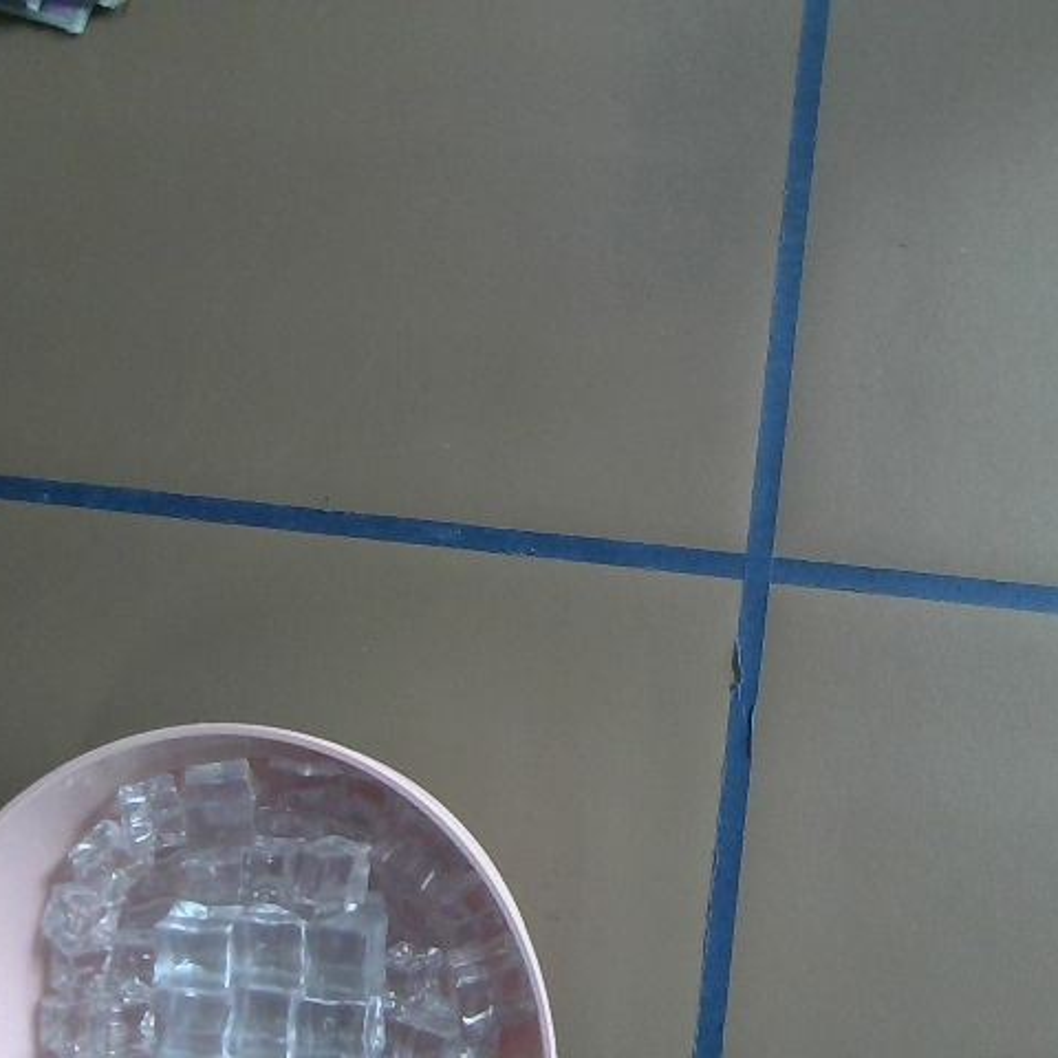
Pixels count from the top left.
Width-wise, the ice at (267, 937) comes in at 23 mm.
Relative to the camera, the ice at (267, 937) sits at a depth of 338 mm.
